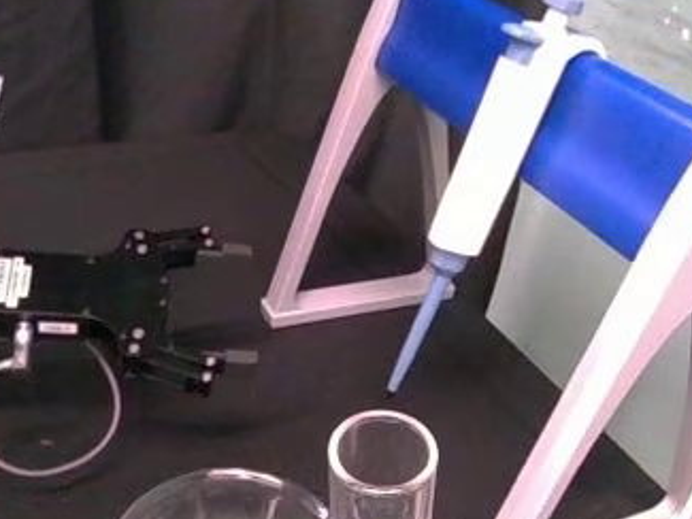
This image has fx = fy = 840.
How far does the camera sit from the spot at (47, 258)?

The camera is 468 millimetres from the spot at (47, 258).

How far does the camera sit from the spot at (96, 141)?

The camera is 872 millimetres from the spot at (96, 141).

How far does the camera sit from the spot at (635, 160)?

The camera is 385 millimetres from the spot at (635, 160).

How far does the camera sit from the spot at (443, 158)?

The camera is 638 millimetres from the spot at (443, 158).

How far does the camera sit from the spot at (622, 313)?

The camera is 371 millimetres from the spot at (622, 313).

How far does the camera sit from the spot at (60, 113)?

The camera is 838 millimetres from the spot at (60, 113).

